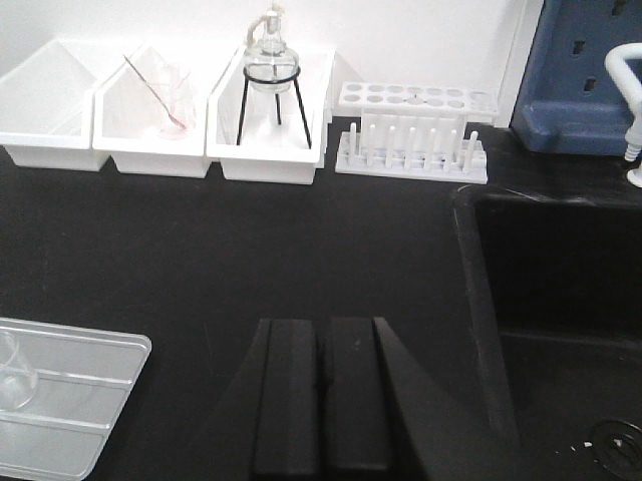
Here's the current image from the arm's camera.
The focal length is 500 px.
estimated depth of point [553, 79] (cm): 75.2
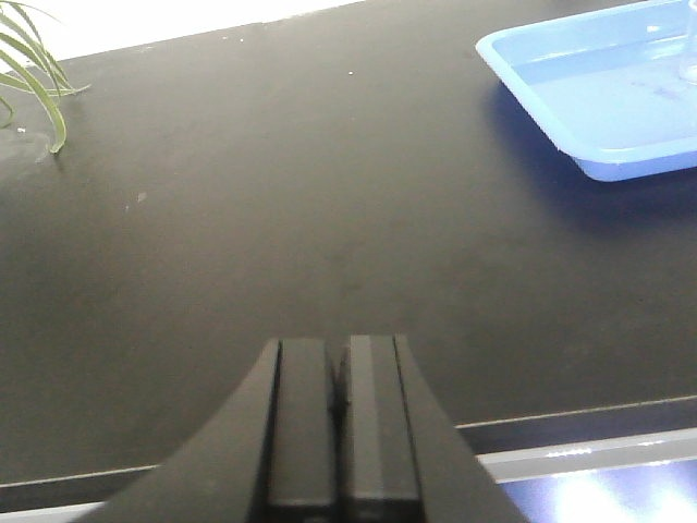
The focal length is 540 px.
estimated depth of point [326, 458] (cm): 8.1
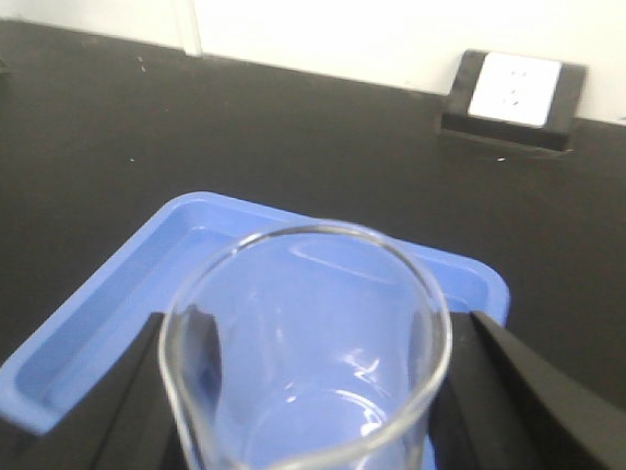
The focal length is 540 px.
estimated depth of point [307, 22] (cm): 75.5
